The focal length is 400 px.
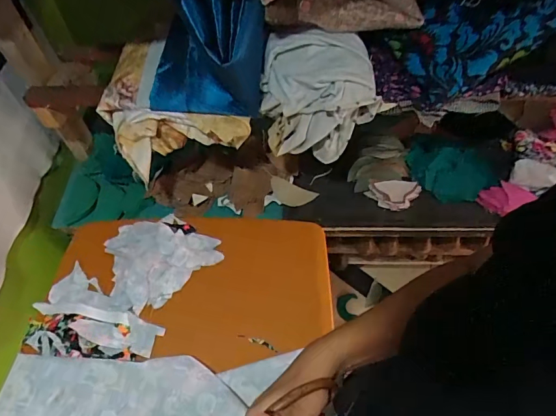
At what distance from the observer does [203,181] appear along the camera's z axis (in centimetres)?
91.8

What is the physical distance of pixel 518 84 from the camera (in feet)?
2.188

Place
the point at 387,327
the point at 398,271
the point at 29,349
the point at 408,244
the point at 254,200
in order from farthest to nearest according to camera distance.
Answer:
the point at 398,271 → the point at 408,244 → the point at 254,200 → the point at 29,349 → the point at 387,327

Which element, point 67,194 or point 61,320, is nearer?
point 61,320

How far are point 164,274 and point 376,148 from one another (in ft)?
1.711

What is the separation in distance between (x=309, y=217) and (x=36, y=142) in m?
0.656

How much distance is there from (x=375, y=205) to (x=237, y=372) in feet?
1.514

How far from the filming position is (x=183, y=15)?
605mm

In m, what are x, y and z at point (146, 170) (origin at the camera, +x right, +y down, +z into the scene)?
(-0.235, -0.067, 0.716)

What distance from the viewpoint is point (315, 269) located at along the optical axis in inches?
27.81

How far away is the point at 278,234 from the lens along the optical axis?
72.0 centimetres

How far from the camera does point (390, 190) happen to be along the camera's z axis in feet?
2.796

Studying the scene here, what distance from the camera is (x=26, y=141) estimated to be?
89.9cm

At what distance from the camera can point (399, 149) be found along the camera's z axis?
904 mm

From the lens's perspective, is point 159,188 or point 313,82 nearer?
point 313,82

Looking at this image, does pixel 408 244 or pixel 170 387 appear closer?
pixel 170 387

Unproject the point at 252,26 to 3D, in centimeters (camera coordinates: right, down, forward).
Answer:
(-3.9, -28.6, 63.3)

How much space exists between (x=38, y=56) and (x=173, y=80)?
1.151ft

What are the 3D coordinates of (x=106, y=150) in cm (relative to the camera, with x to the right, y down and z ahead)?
(-40.0, -13.4, 93.6)

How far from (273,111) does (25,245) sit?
24.74 inches

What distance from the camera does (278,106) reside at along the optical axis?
66.8cm

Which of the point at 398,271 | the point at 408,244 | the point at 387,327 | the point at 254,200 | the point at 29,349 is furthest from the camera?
the point at 398,271

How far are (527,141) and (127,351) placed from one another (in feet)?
2.882
